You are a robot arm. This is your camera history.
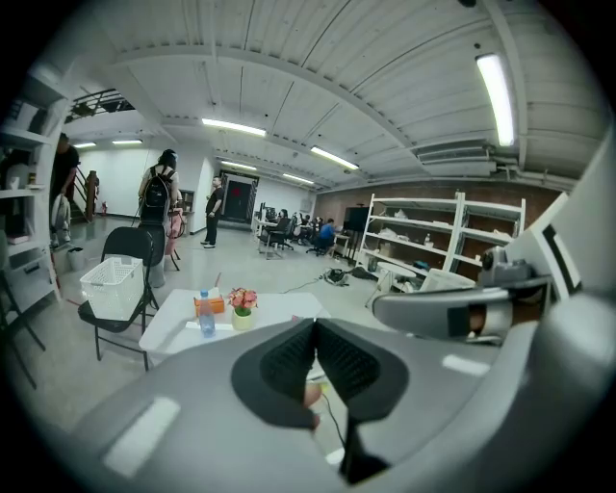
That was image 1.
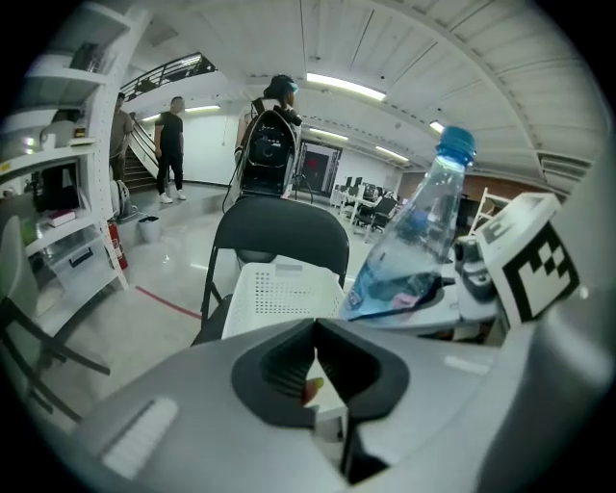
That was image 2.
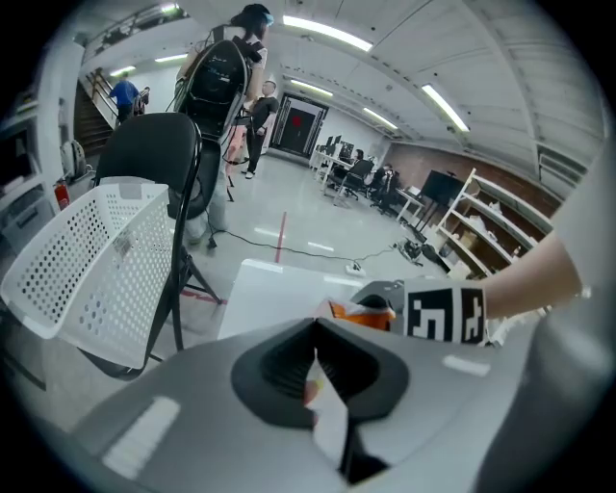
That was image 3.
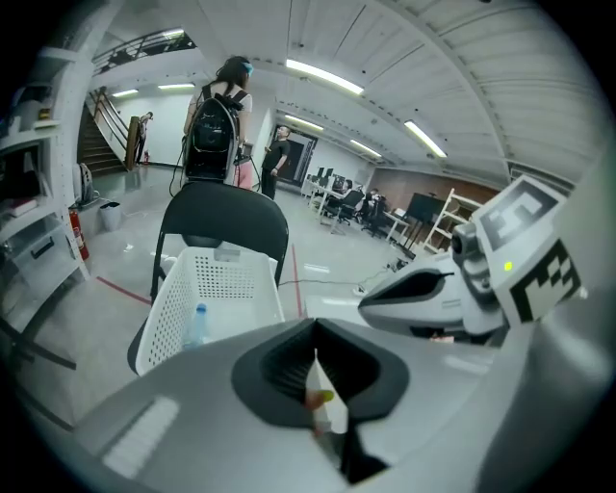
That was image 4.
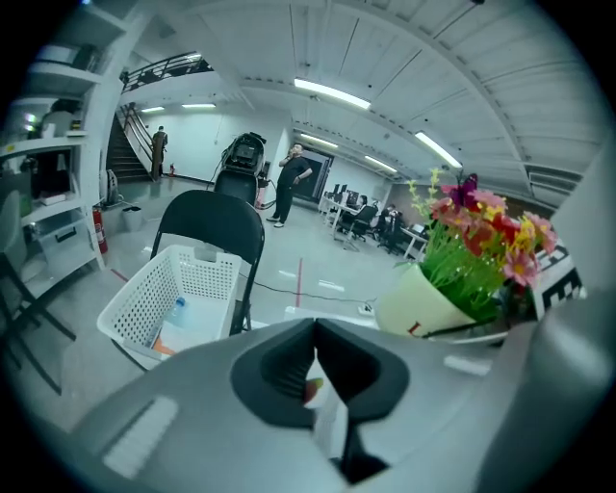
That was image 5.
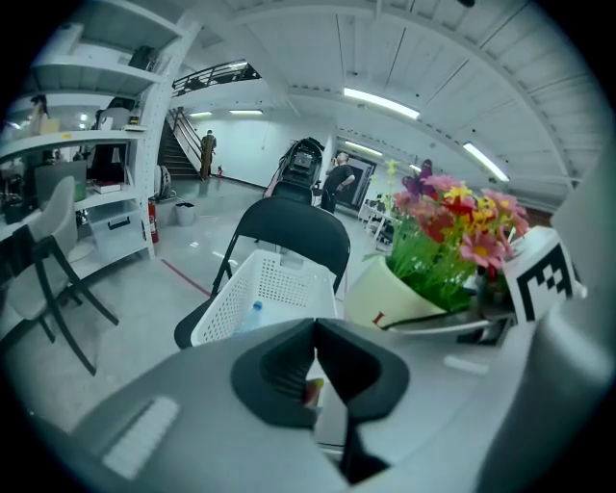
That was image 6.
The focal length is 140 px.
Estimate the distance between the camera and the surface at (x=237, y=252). 1.5 meters.
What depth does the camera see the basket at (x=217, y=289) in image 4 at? 0.4 meters.
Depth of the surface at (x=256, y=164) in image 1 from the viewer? 4.5 meters.
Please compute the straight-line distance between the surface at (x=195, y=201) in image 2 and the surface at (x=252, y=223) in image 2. 2.7 meters.
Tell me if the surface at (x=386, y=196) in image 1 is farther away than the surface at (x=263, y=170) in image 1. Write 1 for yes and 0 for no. 0
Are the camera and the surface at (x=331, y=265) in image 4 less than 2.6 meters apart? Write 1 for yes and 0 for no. 1
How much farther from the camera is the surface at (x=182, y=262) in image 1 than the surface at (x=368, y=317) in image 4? 1.8 meters.
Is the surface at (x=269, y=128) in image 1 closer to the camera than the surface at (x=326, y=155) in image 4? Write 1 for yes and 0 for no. 1
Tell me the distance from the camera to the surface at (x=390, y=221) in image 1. 3.2 meters.
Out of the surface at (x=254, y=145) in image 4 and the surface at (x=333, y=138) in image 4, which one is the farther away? The surface at (x=333, y=138) in image 4.
